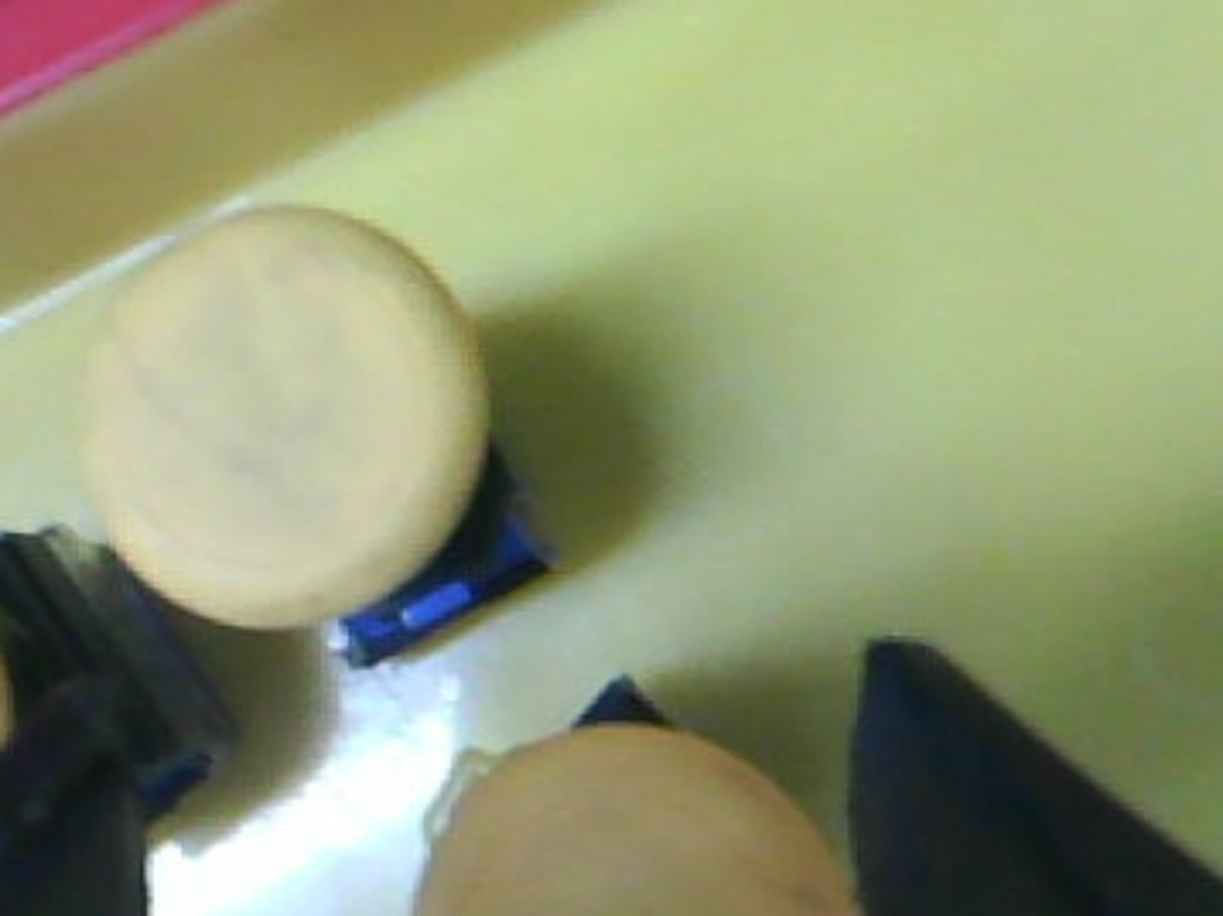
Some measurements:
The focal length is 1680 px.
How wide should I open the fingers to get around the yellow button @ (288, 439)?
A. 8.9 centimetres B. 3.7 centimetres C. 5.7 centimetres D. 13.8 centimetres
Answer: B
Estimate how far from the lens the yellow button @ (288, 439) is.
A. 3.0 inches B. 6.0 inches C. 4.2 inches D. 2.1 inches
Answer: B
